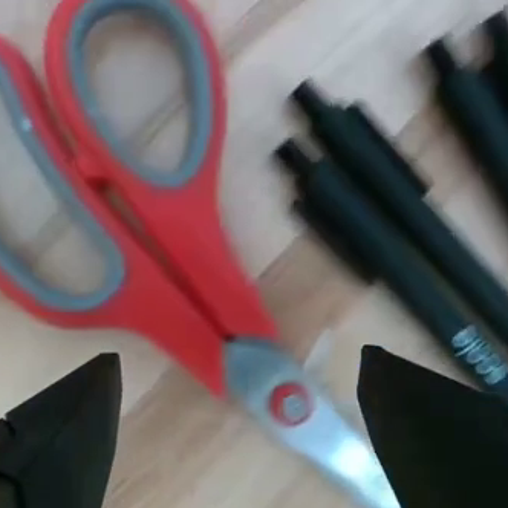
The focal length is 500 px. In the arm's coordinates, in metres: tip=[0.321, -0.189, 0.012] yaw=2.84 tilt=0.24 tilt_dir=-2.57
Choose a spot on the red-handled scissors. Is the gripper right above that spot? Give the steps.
Red-handled scissors: at (182, 299)
Where the gripper would land: (228, 357)
Error right in the picture ≈ -0.010 m
Error up in the picture ≈ 0.015 m
Picture right, in the arm's axes = (cos(yaw), sin(yaw)) = (cos(2.84), sin(2.84)) = (-0.955, 0.297)
Picture up, in the arm's axes = (-sin(yaw), cos(yaw)) = (-0.297, -0.955)
Move = error right · picture right + error up · picture up = -0.010 · (-0.955, 0.297) + 0.015 · (-0.297, -0.955) = (0.005, -0.017) m
New position = tip + move = (0.321, -0.189) + (0.005, -0.017) = (0.326, -0.206) m
Distance to move = √(0.005² + (-0.017)²) = 0.018 m
Lined up (within 0.02 m)? 0.018 < 0.02, so yes
